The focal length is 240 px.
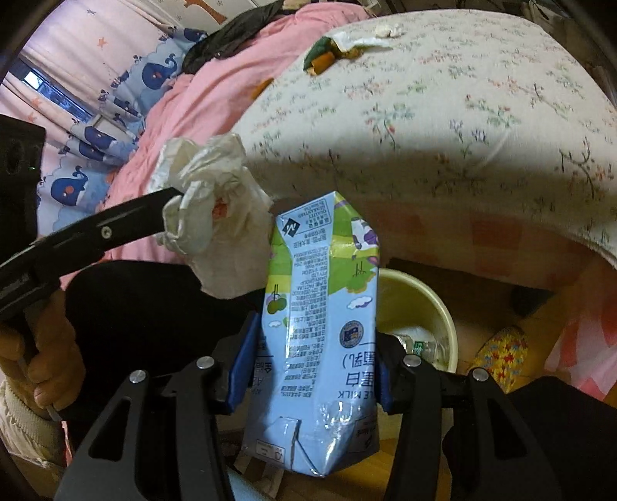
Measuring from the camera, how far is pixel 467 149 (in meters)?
0.11

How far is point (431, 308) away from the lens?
0.26 metres

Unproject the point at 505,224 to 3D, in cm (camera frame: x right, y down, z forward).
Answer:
(17.0, -3.0, 14.9)

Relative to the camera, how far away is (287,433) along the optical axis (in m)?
0.07

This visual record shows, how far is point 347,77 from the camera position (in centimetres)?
21.1

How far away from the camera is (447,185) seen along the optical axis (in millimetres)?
138

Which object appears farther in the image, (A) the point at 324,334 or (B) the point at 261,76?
(B) the point at 261,76

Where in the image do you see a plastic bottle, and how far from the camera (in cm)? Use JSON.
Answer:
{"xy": [418, 345], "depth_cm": 36.5}

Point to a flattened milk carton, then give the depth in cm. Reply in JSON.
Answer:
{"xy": [320, 335], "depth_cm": 8.9}

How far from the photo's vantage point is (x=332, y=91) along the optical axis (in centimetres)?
20.8

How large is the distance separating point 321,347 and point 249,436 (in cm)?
5.2

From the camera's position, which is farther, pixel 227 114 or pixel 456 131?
pixel 227 114

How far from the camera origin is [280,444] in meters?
0.07

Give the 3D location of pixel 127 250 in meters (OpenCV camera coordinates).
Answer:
(-0.264, -0.012, 0.271)

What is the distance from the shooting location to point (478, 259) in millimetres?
232

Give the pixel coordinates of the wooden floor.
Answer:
(531, 324)

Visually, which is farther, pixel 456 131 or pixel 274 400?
pixel 456 131

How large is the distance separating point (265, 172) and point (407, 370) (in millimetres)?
231

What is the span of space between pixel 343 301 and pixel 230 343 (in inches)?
1.93

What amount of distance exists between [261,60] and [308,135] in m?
0.35
